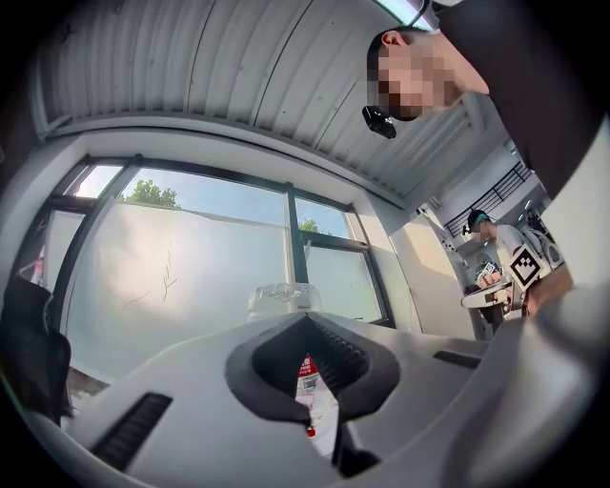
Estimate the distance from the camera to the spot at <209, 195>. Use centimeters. About 107.8 cm
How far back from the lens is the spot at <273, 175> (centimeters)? About 141.1 cm
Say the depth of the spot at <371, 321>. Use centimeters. About 109.5 cm
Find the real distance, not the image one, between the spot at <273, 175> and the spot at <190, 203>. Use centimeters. About 83.7 cm
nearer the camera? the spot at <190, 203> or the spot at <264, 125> The spot at <190, 203>
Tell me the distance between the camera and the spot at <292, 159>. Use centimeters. About 131.3 cm
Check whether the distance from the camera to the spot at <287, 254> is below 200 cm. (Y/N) Y
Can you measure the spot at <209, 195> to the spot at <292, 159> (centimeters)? About 84.9 cm
